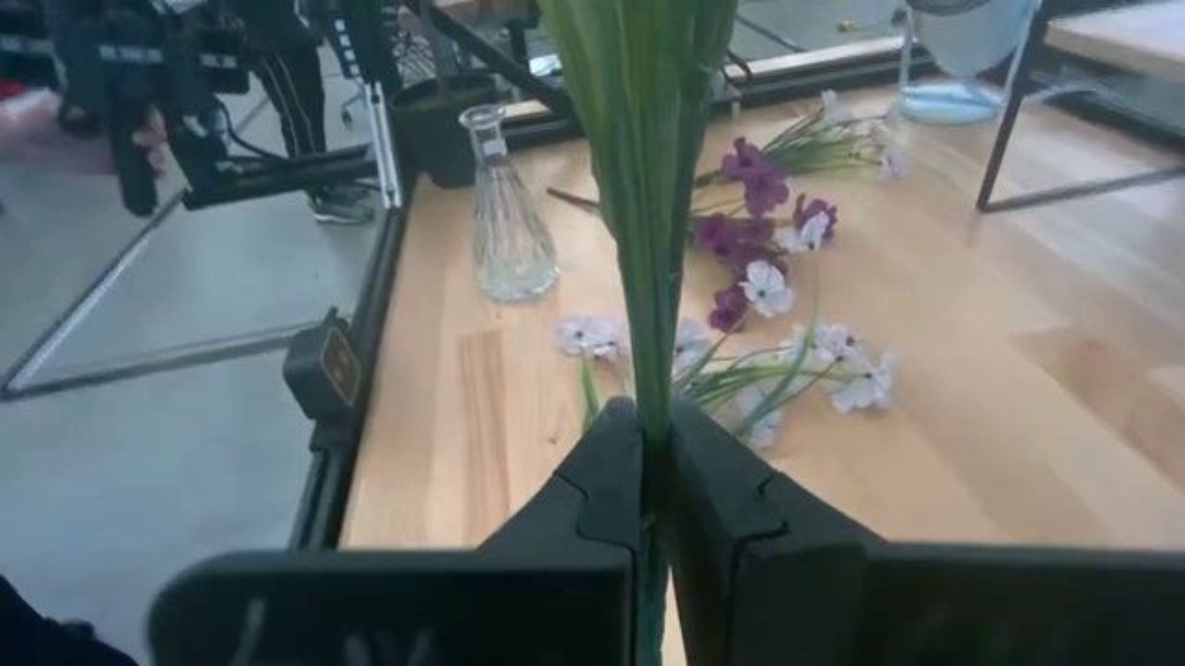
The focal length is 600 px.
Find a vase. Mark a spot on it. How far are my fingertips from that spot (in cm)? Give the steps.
Where the fingertips would meet: pixel (649, 429), depth ≈ 10.9 cm
Vase: pixel (511, 239), depth ≈ 46.9 cm
Ahead = object depth − fingertip depth = 46.9 − 10.9 = 36.0 cm
Right of the fingertips ≈ -7.4 cm
Down from the fingertips ≈ -8.8 cm
Distance = √(ahead² + right² + down²) = √(36.0² + (-7.4)² + (-8.8)²) = 37.8 cm
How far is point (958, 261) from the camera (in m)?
0.454
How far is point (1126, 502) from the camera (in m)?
0.285
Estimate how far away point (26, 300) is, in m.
2.302
